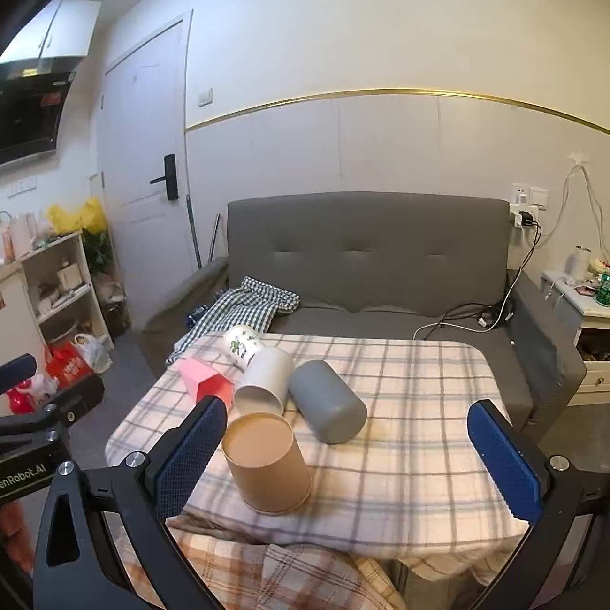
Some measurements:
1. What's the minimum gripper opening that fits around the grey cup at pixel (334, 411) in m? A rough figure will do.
0.07
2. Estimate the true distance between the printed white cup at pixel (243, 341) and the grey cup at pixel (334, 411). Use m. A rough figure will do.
0.22
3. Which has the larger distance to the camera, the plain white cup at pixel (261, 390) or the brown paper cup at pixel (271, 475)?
plain white cup
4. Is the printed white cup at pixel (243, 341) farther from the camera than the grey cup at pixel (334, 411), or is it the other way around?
printed white cup
